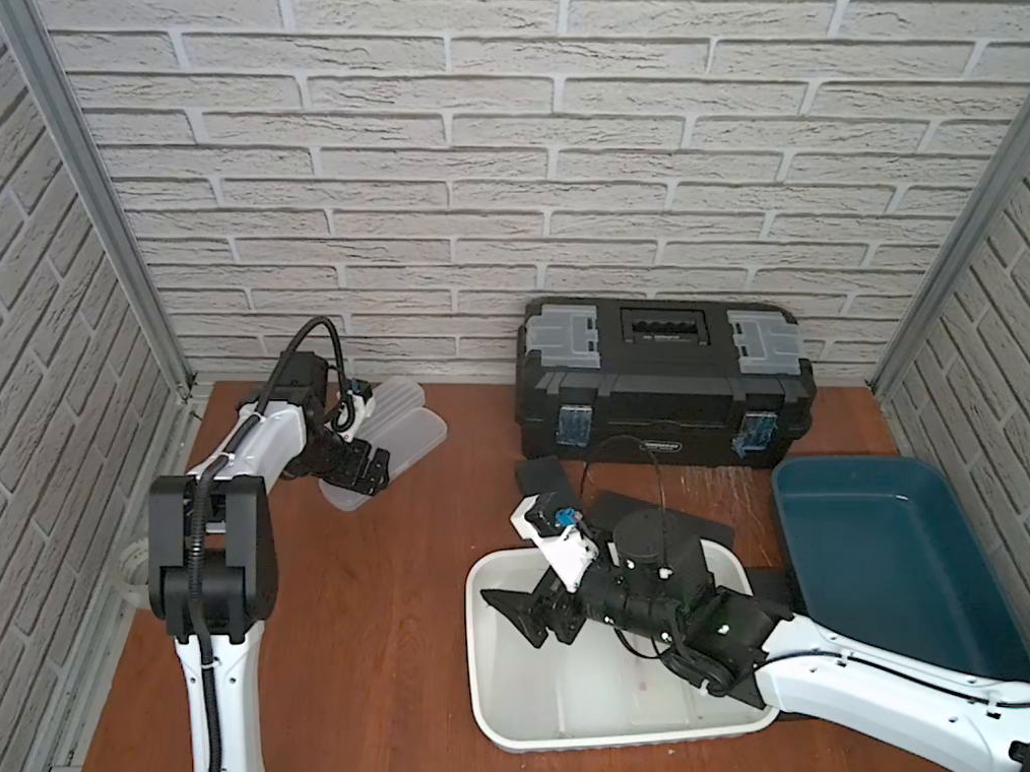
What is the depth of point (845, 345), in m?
1.226
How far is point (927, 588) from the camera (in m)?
0.999
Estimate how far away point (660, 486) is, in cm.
110.7
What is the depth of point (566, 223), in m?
1.058
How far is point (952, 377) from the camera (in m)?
1.100
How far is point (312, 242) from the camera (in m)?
1.077
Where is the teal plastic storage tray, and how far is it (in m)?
(897, 563), 1.050 m
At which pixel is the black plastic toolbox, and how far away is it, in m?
(618, 380), 0.996 m
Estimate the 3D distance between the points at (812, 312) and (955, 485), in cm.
33.4
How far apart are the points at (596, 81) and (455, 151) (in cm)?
19.8
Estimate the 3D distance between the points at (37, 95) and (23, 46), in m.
0.055
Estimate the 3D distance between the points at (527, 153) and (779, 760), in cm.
81.3
